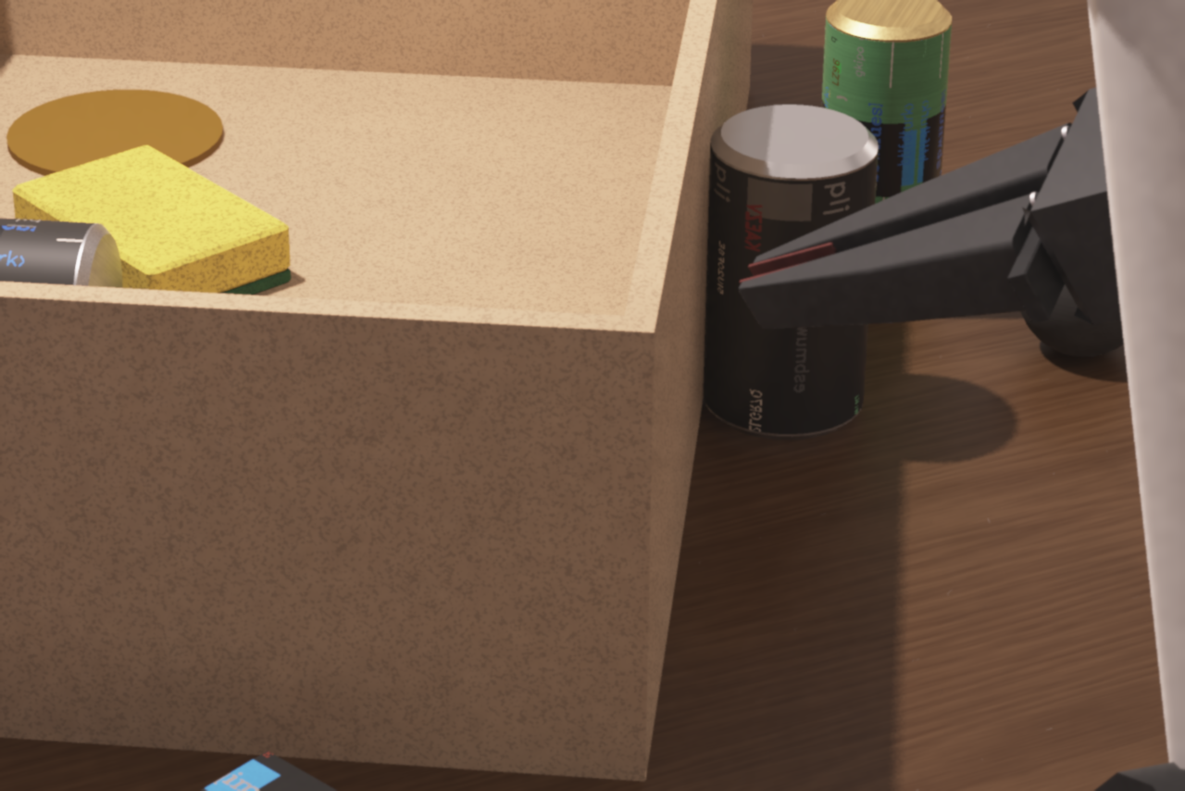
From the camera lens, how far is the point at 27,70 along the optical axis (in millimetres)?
1527

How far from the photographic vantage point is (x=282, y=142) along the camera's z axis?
4.759ft

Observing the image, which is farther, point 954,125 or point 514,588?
point 954,125

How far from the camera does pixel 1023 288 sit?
2.742 ft

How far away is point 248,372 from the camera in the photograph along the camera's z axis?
0.939 metres

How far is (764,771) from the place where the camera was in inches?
39.56

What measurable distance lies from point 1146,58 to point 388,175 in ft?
2.776

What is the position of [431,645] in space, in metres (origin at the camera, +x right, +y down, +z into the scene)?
(-0.053, 0.082, 0.982)

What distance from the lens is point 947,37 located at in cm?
125.0

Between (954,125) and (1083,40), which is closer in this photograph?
(954,125)

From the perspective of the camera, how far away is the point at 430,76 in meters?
1.524

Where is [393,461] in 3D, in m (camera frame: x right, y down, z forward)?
(-0.063, 0.021, 0.949)

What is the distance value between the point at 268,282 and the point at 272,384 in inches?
14.69

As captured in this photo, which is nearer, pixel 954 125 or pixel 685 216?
pixel 685 216

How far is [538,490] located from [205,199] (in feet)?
1.391

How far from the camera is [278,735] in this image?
1.006 m

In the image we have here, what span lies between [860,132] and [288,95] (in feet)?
1.385
